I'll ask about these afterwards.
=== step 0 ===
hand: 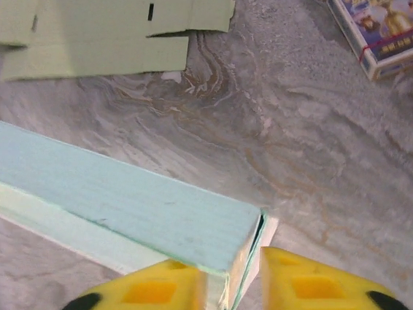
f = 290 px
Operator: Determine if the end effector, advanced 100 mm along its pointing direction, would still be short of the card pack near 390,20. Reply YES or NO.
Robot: YES
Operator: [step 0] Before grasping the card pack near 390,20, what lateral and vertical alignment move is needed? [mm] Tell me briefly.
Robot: Shift 120 mm to the right and 73 mm up.
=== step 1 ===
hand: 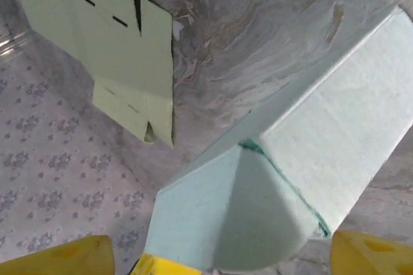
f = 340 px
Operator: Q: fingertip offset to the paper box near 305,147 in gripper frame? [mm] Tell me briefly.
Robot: You'd move 27 mm to the right, 17 mm up and 26 mm forward.
